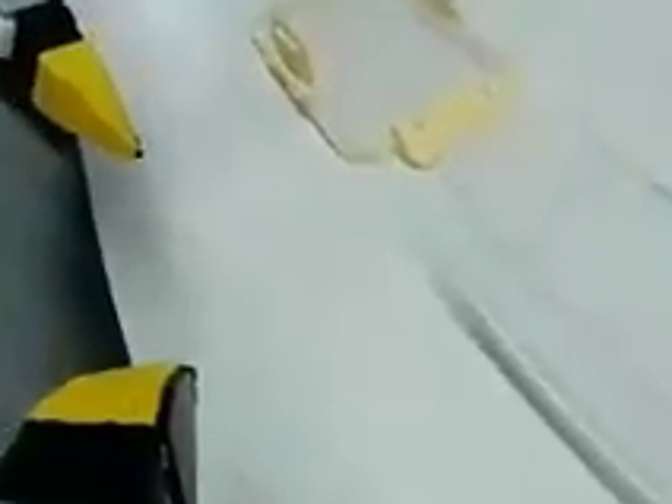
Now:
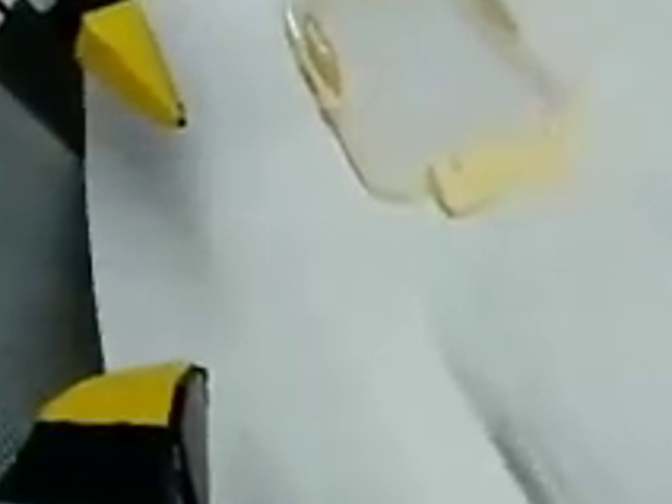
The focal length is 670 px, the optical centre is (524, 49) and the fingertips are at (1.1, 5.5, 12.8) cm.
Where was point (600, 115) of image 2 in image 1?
[542, 78]
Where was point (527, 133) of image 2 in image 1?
[477, 97]
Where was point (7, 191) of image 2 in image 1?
[1, 204]
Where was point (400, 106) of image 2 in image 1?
[361, 87]
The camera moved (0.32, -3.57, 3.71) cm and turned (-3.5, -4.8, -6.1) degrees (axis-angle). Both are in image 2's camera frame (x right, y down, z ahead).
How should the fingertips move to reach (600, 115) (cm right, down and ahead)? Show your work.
In image 1: (542, 78)
Lens distortion: small
Corrected for the turn = (542, 78) rotated by (3.5, 4.8, 6.1) degrees = (597, 42)
Parallax in y = 42 - 115 = -73 px
Pixels from centre = 42 - 49 = -7 px
Depth = (focal length * move down - pixels from centre * move ahead) / parallax = (670 * (-3.57) - (-7) * 3.71) / (-73) = (-2391.9 - (-25.97)) / (-73) = -2365.93 / (-73) = 32.4 cm
Right of the camera = (x - centre x) * depth / focal length = (600 - 524) * 32.4 / 670 = 3.7 cm
Down from the camera = (y - centre y) * depth / focal length = (115 - 49) * 32.4 / 670 = 3.2 cm
Offset = (right, down, depth) - fingertips = (3.7, 3.2, 32.4) - (1.1, 5.5, 12.8) = (2.6, -2.3, 19.6) cm
Is that point where the fingertips would close? no
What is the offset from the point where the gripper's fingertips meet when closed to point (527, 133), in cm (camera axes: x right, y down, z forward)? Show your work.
In image 1: (477, 97)
Lens distortion: small
Corrected for the turn = (477, 97) rotated by (3.5, 4.8, 6.1) degrees = (531, 54)
Parallax in y = 54 - 133 = -79 px
Pixels from centre = 54 - 49 = 5 px
Depth = (focal length * move down - pixels from centre * move ahead) / parallax = (670 * (-3.57) - 5 * 3.71) / (-79) = (-2391.9 - 18.55) / (-79) = -2410.45 / (-79) = 30.5 cm
Right of the camera = (x - centre x) * depth / focal length = (527 - 524) * 30.5 / 670 = 0.1 cm
Down from the camera = (y - centre y) * depth / focal length = (133 - 49) * 30.5 / 670 = 3.8 cm
Offset = (right, down, depth) - fingertips = (0.1, 3.8, 30.5) - (1.1, 5.5, 12.8) = (-1.0, -1.7, 17.7) cm
Is that point where the fingertips would close? no
